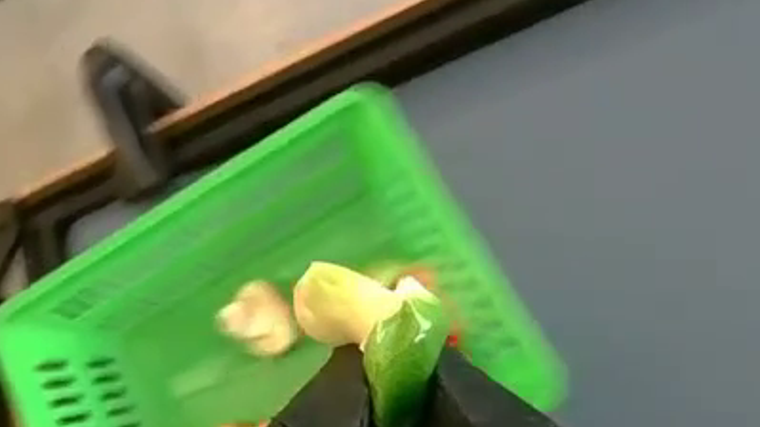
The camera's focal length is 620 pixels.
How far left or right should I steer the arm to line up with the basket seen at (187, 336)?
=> left by 2.7 inches
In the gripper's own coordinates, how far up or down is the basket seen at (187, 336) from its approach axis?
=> down by 2.2 inches
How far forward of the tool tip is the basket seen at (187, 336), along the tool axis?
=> about 5.3 inches
